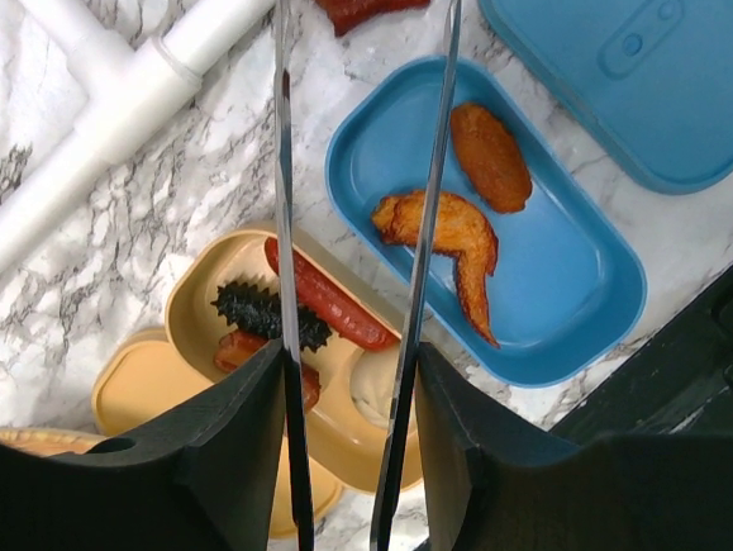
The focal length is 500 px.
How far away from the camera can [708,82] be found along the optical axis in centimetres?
26.4

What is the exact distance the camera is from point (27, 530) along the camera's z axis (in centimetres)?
4.1

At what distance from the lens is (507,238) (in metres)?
0.297

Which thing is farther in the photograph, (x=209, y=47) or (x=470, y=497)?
(x=209, y=47)

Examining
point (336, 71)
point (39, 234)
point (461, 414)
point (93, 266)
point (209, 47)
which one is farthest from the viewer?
point (93, 266)

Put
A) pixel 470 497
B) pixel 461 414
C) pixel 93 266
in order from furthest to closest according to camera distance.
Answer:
pixel 93 266
pixel 461 414
pixel 470 497

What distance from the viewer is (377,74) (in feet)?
0.921

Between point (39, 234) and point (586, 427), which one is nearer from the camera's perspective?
point (39, 234)

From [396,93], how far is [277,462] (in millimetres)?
210

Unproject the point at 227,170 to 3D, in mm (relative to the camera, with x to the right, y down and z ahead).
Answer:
(-84, -63, 301)

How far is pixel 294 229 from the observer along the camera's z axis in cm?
29.2

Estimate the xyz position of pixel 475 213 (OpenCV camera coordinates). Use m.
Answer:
(0.061, -0.035, 0.280)

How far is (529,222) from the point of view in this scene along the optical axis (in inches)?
11.56

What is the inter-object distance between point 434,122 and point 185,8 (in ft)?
0.497

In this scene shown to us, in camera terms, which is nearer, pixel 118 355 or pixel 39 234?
pixel 39 234

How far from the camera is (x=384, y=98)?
26.6 cm

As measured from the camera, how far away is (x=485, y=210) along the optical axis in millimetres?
293

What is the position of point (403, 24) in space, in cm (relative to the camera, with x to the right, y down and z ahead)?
(2.0, -13.7, 27.3)

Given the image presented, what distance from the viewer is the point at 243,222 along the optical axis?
0.310 meters

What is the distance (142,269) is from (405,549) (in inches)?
11.18

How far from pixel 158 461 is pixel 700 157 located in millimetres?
316

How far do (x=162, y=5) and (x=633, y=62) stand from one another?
0.258m

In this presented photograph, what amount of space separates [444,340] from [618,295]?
10.8 cm
